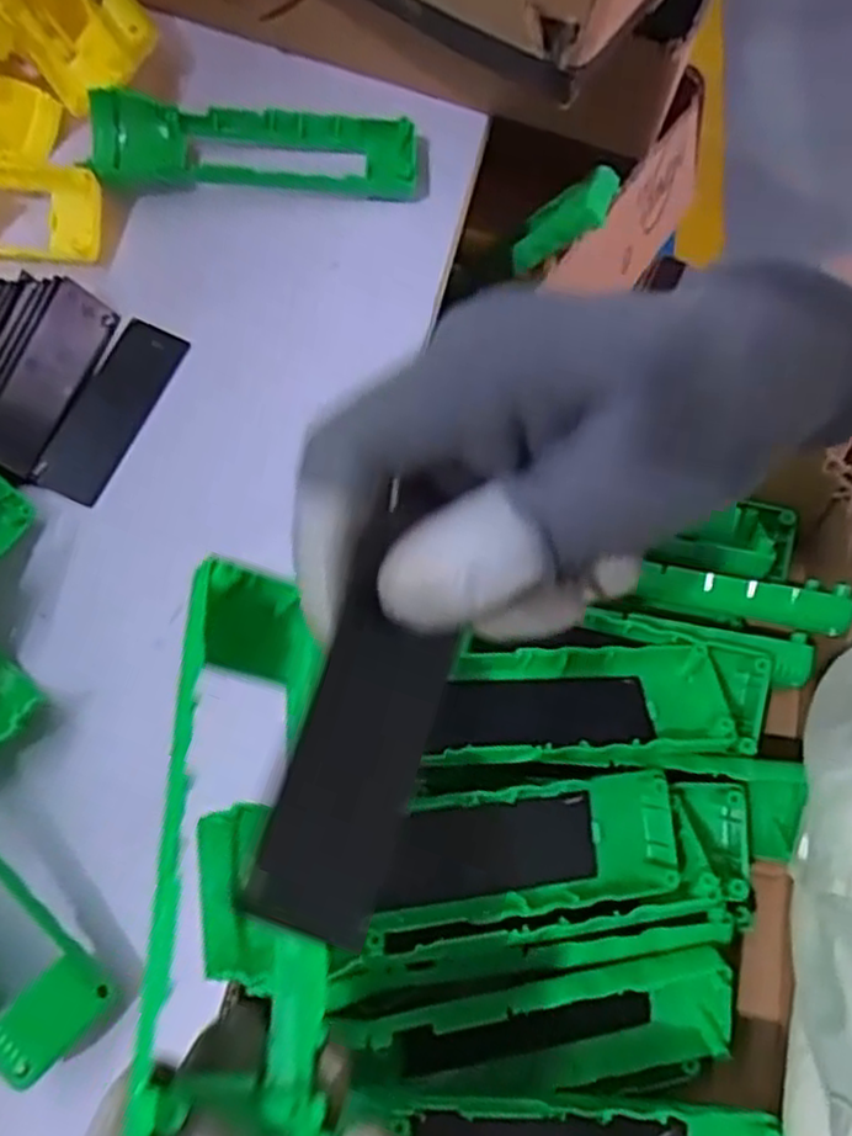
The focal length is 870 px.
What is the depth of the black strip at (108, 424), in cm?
38.9
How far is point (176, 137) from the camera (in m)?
0.411
